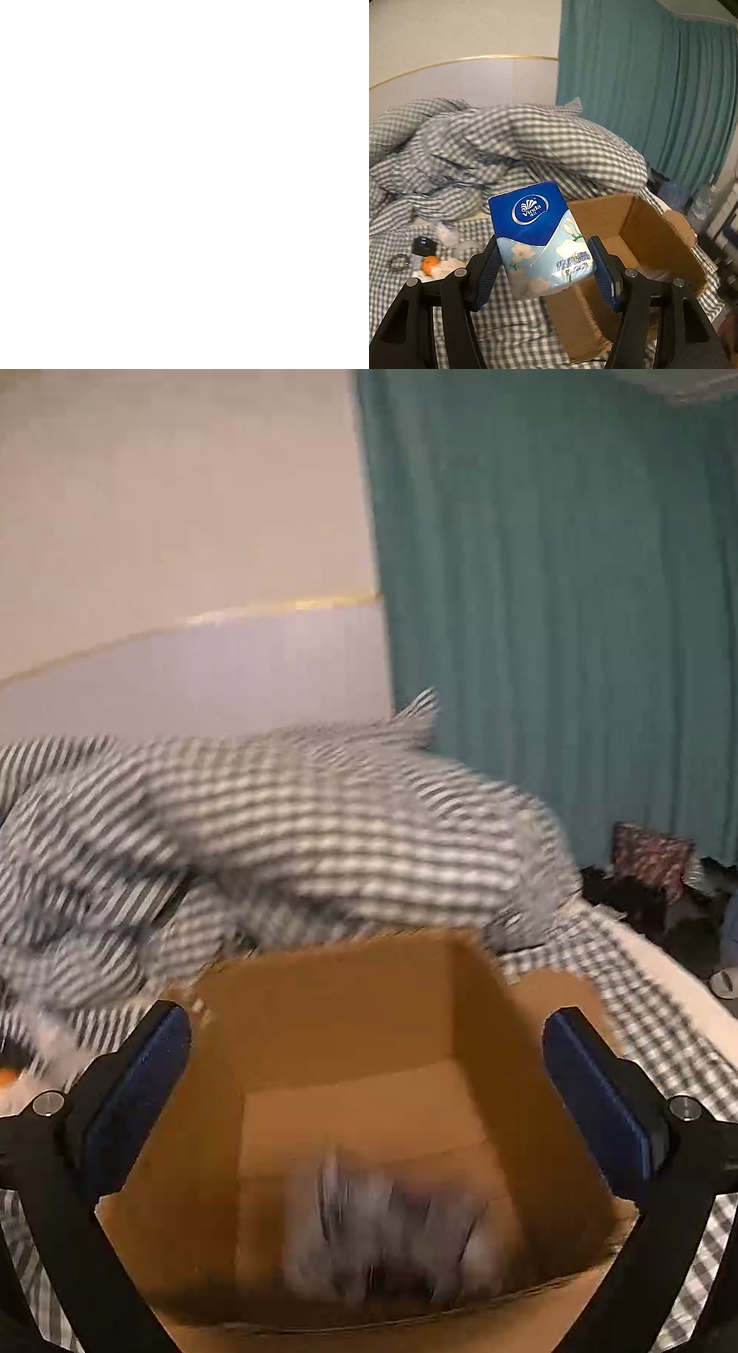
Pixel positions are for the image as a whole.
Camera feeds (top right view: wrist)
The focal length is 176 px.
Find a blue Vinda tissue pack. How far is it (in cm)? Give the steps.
Pixel: (535, 227)
Edge pixels: (499, 252), (578, 228)
Size in the image = √((578 − 499)² + (252 − 228)²) = 83 px
Actual size ≈ 5.0 cm
Distance from the camera = focal length × actual size ÷ size in the image = 176 × 5.0 ÷ 83 = 10.6 cm
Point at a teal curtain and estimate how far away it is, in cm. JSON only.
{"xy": [651, 99], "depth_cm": 150.7}
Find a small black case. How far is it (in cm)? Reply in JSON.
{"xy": [424, 246], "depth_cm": 37.5}
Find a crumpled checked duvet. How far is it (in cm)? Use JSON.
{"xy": [466, 159], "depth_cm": 43.2}
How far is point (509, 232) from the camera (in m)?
0.10
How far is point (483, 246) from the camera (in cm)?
43.6
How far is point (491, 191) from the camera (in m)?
0.51
